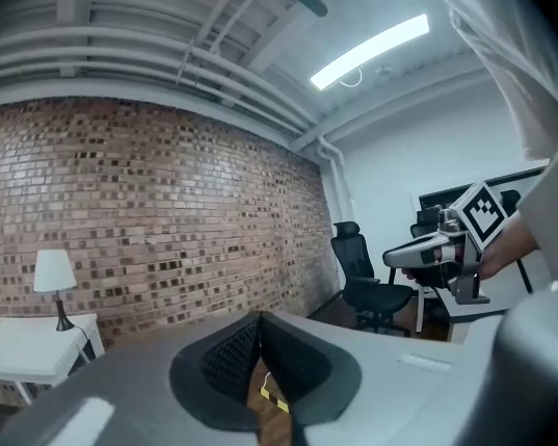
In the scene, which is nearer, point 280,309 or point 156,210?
point 156,210

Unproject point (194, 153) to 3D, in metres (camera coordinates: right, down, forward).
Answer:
(-0.661, -0.577, 1.104)

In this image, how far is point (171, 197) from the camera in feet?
3.014

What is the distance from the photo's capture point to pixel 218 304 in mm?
1001

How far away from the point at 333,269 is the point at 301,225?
974 millimetres

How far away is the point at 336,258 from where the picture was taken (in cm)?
251.1

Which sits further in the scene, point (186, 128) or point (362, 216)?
point (362, 216)

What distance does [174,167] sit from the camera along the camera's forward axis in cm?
96.1

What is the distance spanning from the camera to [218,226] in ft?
3.759

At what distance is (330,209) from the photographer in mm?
2619

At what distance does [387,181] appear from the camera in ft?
6.475

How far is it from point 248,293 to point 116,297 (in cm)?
94.7

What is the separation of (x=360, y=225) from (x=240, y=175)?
1.799 m

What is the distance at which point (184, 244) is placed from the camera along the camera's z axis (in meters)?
0.923

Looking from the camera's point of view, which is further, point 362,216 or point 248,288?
point 362,216

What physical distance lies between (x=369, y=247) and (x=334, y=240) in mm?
1041

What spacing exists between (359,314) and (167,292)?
180.0 cm

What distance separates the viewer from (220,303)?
101.6 centimetres

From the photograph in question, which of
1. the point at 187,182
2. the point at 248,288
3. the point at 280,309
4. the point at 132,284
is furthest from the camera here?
the point at 280,309

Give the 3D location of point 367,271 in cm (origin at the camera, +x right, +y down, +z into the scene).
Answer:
(89.3, 47.3, 146.3)

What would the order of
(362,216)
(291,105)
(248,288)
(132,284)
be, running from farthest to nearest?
(362,216)
(291,105)
(248,288)
(132,284)

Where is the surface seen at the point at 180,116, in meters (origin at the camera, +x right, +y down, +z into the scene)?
(-0.812, -0.939, 1.053)

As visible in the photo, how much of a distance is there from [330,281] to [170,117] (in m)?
2.728
